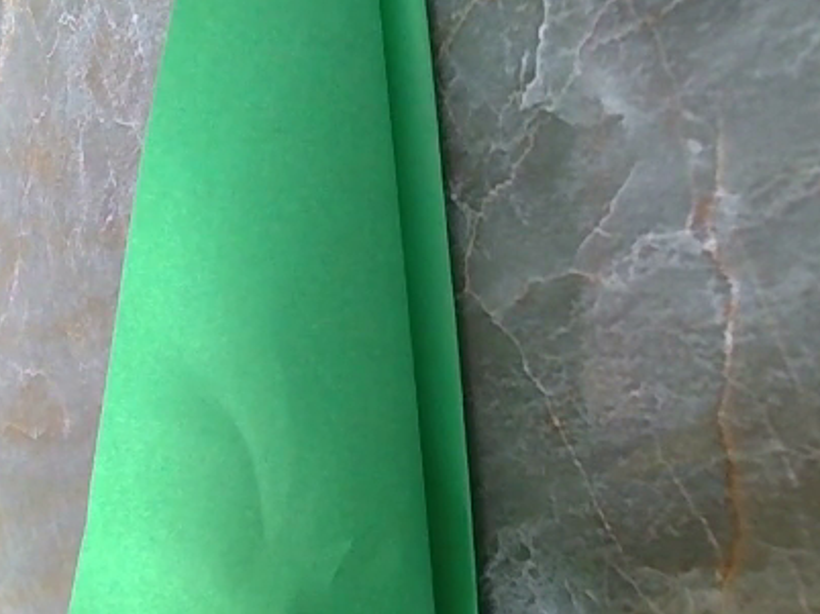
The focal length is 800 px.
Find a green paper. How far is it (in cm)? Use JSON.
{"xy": [284, 411], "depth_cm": 9.7}
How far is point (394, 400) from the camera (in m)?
0.100
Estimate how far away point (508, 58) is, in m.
0.085
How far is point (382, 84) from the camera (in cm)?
9.6
